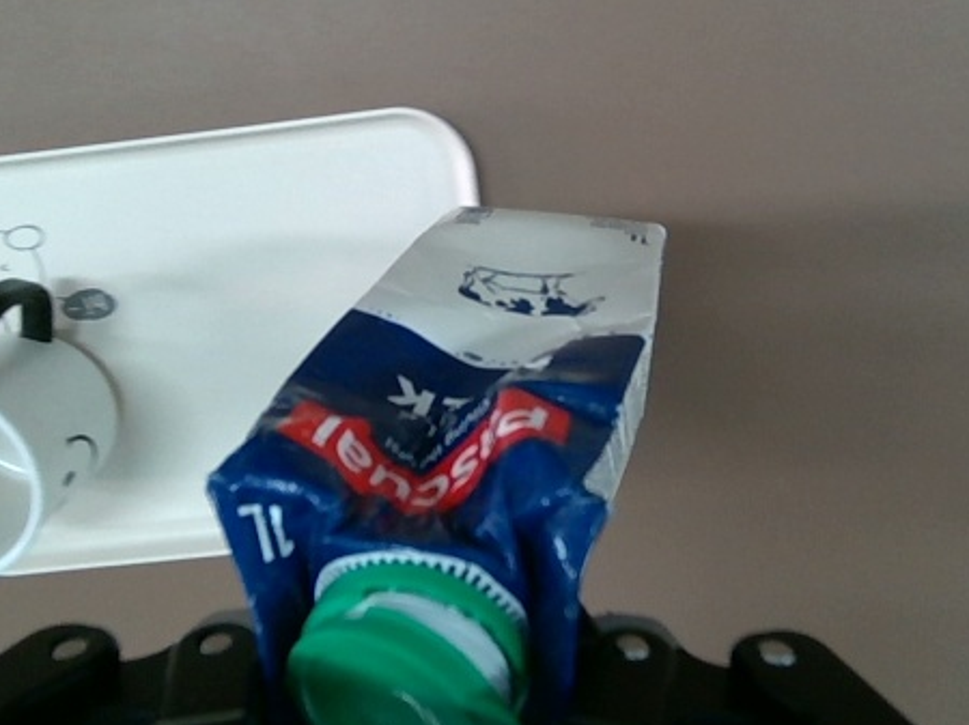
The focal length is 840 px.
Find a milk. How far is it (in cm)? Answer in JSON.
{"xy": [457, 403], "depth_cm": 12.9}
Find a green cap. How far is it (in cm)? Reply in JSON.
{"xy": [414, 683], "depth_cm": 9.2}
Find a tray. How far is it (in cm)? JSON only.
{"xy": [242, 222], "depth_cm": 40.8}
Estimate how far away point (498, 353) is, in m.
0.15
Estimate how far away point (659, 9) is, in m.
0.39
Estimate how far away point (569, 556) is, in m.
0.10
